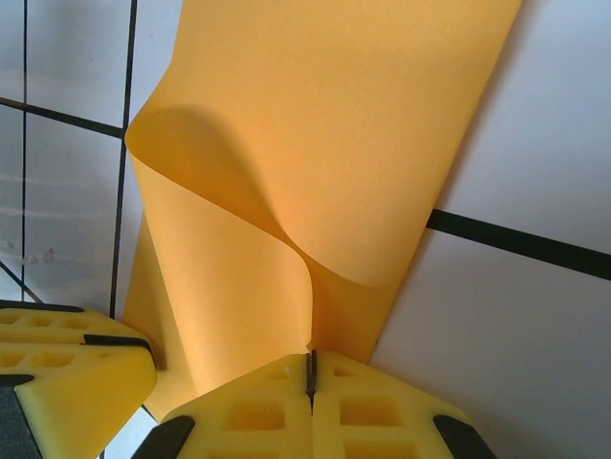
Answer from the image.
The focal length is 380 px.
Input: Is it the spot at pixel column 601, row 239 or the spot at pixel column 308, row 155 that's farther from the camera?
Output: spot at pixel column 308, row 155
Input: Is it the spot at pixel column 577, row 257 or the spot at pixel column 250, row 316 that's farther from the camera?
Output: spot at pixel column 250, row 316
Input: From this vantage point, how far off is the paper seen at column 314, row 142 (inches)? Digits only.
Output: 3.5
Input: Work out how far the spot at pixel column 358, row 40 is from the camera's viewpoint. [inches] Digits only.
Output: 3.2
